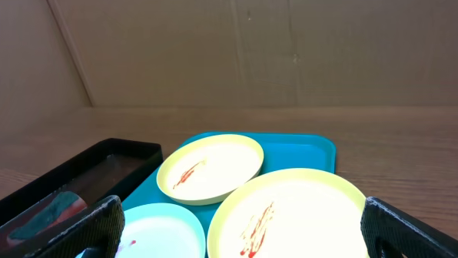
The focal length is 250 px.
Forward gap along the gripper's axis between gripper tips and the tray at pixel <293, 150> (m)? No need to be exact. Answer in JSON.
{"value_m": 0.31}
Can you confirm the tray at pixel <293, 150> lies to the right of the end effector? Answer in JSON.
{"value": true}
